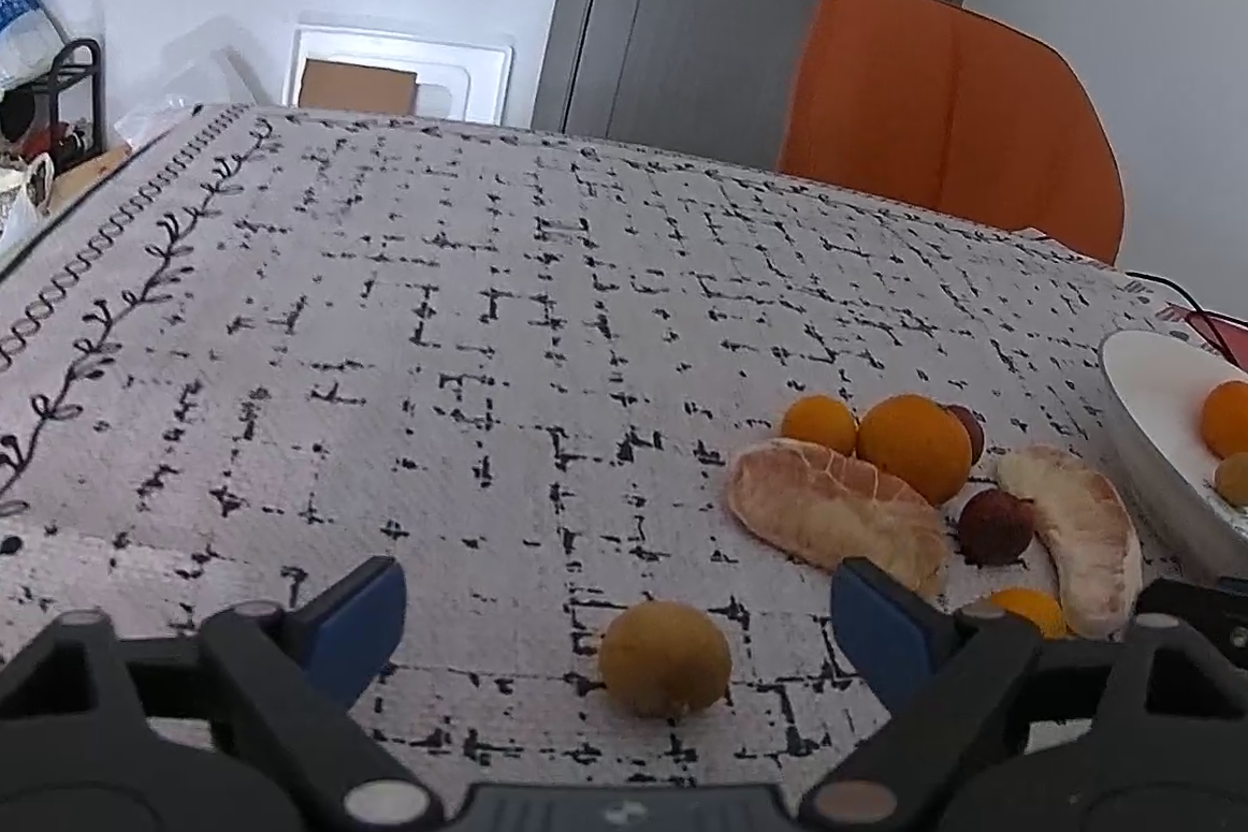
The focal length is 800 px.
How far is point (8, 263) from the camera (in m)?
0.24
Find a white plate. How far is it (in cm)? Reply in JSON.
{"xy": [1170, 469], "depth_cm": 23.8}
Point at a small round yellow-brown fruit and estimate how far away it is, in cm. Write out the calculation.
Position in the image: (663, 654)
Edges: (599, 659), (730, 659)
Size in the image = 730 − 599 = 131 px
Actual size ≈ 2.8 cm
Distance from the camera = focal length × actual size / size in the image = 800 × 2.8 / 131 = 17.1 cm
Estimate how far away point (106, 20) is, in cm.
136.5
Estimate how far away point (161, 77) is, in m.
1.47
